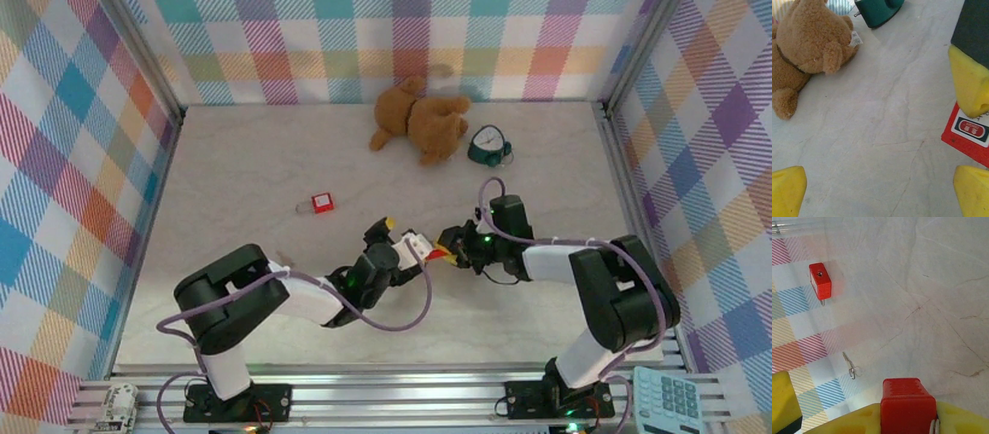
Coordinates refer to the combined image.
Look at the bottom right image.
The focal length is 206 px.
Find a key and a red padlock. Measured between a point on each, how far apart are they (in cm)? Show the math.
Key: pixel (851, 367), depth ≈ 39.6 cm
Red padlock: pixel (907, 402), depth ≈ 7.4 cm
Offset in the image plane ≈ 11.1 cm
Depth offset = 39.6 − 7.4 = 32.2 cm
Total distance = √(offset in the image plane² + depth offset²) = √(11.1² + 32.2²) = 34.1 cm
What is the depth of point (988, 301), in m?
0.088
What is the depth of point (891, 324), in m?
0.180
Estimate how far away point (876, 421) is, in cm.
7.3
